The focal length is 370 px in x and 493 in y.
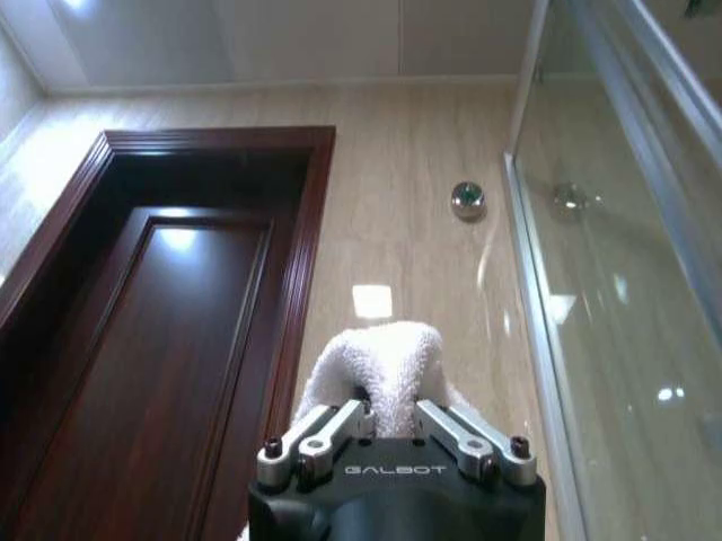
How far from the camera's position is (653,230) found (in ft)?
1.52

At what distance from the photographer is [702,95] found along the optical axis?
0.39 meters

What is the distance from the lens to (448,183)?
3.419 ft

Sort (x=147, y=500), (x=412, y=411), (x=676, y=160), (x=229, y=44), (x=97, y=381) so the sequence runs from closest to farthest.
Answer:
1. (x=412, y=411)
2. (x=676, y=160)
3. (x=147, y=500)
4. (x=97, y=381)
5. (x=229, y=44)

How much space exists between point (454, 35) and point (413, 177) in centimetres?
42.4

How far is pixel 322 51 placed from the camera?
124.8cm

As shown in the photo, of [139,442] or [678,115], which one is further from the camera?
[139,442]

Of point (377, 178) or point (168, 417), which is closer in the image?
point (168, 417)

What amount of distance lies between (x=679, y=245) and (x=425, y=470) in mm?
418

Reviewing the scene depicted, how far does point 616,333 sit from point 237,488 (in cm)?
76.5

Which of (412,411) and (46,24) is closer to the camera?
(412,411)

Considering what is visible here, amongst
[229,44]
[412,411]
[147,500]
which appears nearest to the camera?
[412,411]

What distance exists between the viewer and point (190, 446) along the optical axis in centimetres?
83.0

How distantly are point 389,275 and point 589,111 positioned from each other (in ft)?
1.58

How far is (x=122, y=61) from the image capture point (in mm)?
1315

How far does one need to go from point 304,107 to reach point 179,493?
946 mm

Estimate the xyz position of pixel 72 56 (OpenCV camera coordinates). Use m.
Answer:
(-1.074, -0.608, 1.318)

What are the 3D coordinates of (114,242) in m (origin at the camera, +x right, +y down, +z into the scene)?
(-0.803, -0.083, 1.151)

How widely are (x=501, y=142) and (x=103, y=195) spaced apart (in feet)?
4.15

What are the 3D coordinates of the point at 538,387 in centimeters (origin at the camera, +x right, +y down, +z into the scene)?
(35.3, 16.8, 73.3)

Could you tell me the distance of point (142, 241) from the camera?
1146mm

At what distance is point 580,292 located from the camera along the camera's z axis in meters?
0.68

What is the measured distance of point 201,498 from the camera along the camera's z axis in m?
0.78
